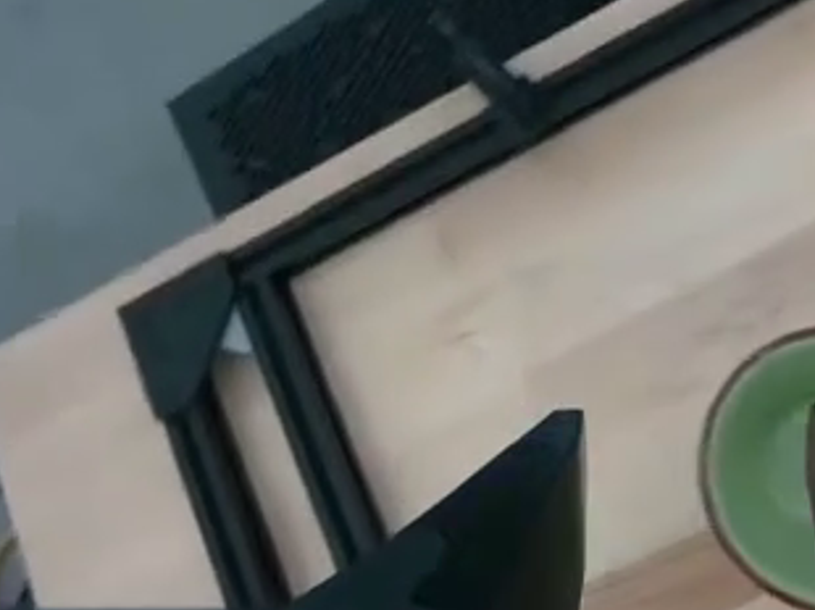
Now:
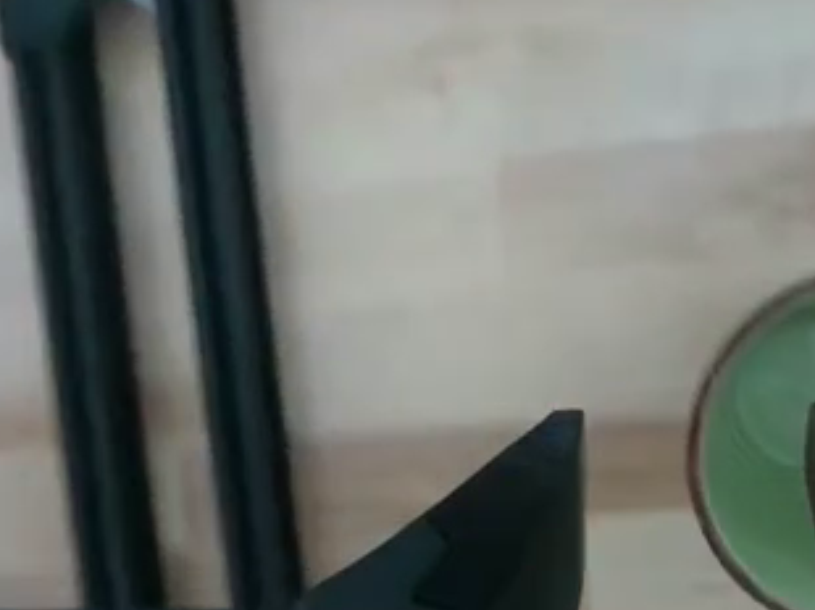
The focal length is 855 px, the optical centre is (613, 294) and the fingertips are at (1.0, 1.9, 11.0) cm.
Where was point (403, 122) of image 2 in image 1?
[446, 370]
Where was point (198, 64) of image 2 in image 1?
[293, 381]
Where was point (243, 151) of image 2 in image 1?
[340, 432]
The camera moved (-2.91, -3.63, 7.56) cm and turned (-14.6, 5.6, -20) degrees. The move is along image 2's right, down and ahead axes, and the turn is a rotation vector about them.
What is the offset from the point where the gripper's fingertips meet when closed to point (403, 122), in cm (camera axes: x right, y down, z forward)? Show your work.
In image 1: (446, 370)
Lens distortion: small
Corrected for the turn = (446, 370) rotated by (14.6, -5.6, 20) degrees = (377, 74)
Disparity in y = 74 - 122 = -48 px
Pixels from centre = 74 - 294 = -220 px
Depth = (focal length · move down - pixels from centre · move ahead) / disparity = (855 · (-3.63) - (-220) · 7.56) / (-48) = (-3103.65 - (-1663.2)) / (-48) = -1440.45 / (-48) = 30.0 cm
Right of the camera = (x - centre x) · depth / focal length = (403 - 613) · 30.0 / 855 = -7.4 cm
Down from the camera = (y - centre y) · depth / focal length = (122 - 294) · 30.0 / 855 = -6.0 cm
Offset = (right, down, depth) - fingertips = (-7.4, -6.0, 30.0) - (1.0, 1.9, 11.0) = (-8.4, -7.9, 19.0) cm
Between the fingers? no
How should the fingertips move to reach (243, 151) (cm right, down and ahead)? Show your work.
In image 1: (340, 432)
Lens distortion: small
Corrected for the turn = (340, 432) rotated by (14.6, -5.6, 20) degrees = (250, 97)
Disparity in y = 97 - 151 = -54 px
Pixels from centre = 97 - 294 = -197 px
Depth = (focal length · move down - pixels from centre · move ahead) / disparity = (855 · (-3.63) - (-197) · 7.56) / (-54) = (-3103.65 - (-1489.32)) / (-54) = -1614.33 / (-54) = 29.9 cm
Right of the camera ≈ -13.0 cm
Down from the camera ≈ -5.1 cm
Offset = (right, down, depth) - fingertips = (-13.0, -5.1, 29.9) - (1.0, 1.9, 11.0) = (-14.0, -7.0, 18.9) cm
Between the fingers? no
